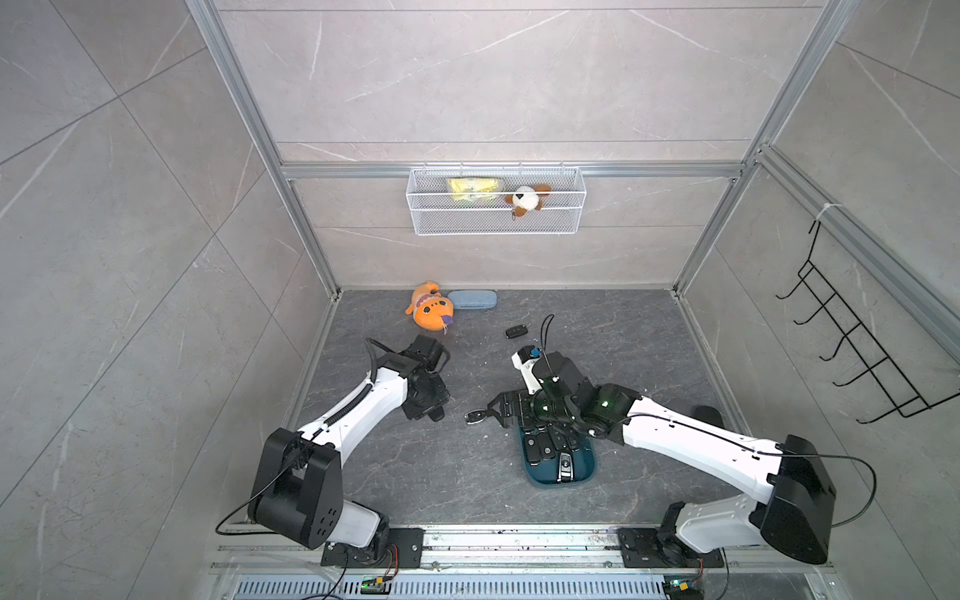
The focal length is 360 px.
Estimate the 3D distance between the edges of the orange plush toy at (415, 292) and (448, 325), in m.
0.15
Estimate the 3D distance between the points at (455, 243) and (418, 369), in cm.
59.8
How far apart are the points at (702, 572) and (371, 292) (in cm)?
112.5
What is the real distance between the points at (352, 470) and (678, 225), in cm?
111.4
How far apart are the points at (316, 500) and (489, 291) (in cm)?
85.5
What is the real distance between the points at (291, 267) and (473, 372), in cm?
60.6
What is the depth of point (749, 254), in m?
0.97
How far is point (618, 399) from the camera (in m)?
0.56
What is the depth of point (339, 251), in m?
1.17
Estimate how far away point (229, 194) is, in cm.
79.4
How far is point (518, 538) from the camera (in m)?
0.77
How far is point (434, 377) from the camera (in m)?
0.80
